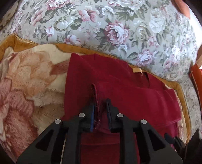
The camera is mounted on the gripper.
Between the spot at (162,109) and the sleeve cuff seen at (94,93), the nearer to the camera turns out to be the sleeve cuff seen at (94,93).
Between the spot at (69,23) and the spot at (53,111), the nearer to the camera turns out to be the spot at (53,111).
Between the spot at (84,145) and the spot at (138,94), the nearer to the camera turns out to be the spot at (84,145).
